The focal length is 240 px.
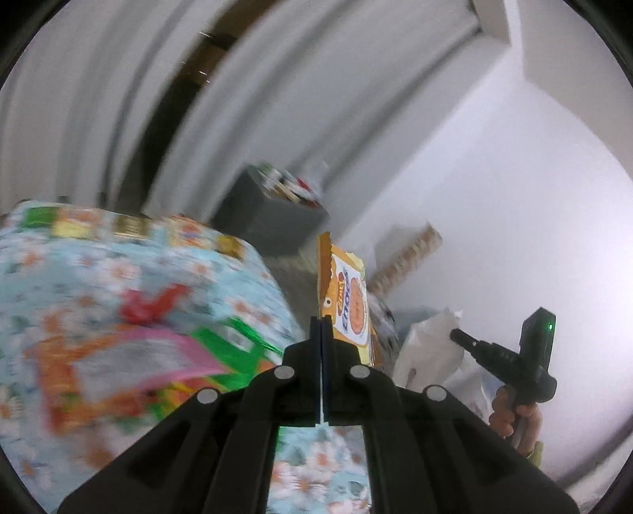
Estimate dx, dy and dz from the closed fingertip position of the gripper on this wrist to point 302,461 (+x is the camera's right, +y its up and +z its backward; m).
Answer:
(-0.020, -0.230, -0.121)

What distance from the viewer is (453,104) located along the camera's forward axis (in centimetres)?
112.3

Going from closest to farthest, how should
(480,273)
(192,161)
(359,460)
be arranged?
(359,460) → (192,161) → (480,273)

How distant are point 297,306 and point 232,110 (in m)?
1.035

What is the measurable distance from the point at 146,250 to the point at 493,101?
2.225 metres

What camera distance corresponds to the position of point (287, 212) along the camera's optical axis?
4.152 feet

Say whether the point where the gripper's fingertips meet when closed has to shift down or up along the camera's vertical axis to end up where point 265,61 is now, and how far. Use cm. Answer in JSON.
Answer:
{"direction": "up", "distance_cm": 87.8}

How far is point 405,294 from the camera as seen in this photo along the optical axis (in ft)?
6.041

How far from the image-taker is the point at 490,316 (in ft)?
4.799

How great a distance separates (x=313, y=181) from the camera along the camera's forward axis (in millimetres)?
1514

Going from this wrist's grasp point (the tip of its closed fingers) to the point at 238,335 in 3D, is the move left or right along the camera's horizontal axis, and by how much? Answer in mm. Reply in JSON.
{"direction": "left", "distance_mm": 112}

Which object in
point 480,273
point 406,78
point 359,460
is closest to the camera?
point 359,460

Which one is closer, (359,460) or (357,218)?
(359,460)

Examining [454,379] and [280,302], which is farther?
[454,379]

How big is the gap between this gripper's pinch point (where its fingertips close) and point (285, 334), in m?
0.319

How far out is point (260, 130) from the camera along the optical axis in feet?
3.170

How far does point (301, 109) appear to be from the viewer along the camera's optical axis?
1.124 meters

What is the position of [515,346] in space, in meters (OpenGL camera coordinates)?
(1.512, -0.616, -1.317)

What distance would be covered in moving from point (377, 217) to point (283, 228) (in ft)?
2.277

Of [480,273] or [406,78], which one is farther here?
[480,273]

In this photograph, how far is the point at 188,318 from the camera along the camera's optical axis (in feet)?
1.032

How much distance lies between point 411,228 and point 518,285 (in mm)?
990

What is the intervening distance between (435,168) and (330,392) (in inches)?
72.48

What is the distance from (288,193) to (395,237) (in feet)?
3.381

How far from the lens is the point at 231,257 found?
0.477 m

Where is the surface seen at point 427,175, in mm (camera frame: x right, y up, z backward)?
(796, 652, -1545)

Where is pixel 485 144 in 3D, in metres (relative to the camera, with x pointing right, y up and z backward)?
(1.346, 0.975, -1.419)
